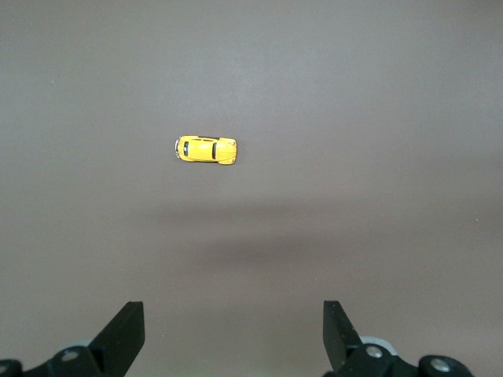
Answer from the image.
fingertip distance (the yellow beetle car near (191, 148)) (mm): 417
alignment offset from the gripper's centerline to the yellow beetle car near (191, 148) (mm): left: 102, then up: 105
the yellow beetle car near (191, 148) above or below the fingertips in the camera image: above
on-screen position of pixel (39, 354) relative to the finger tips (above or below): below
